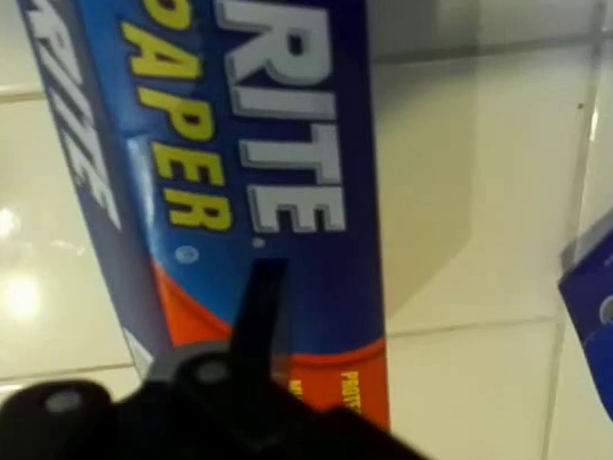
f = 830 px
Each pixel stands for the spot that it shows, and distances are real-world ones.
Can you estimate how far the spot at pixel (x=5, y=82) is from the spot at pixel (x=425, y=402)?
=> 19.5 centimetres
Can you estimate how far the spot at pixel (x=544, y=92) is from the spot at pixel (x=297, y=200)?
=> 9.6 centimetres
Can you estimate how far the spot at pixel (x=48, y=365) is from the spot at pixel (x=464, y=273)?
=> 14.7 centimetres
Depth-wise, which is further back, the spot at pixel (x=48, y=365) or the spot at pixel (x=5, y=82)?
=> The spot at pixel (x=48, y=365)
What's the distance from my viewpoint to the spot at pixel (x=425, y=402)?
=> 32.7 centimetres
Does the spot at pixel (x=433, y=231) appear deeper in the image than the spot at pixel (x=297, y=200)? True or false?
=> True
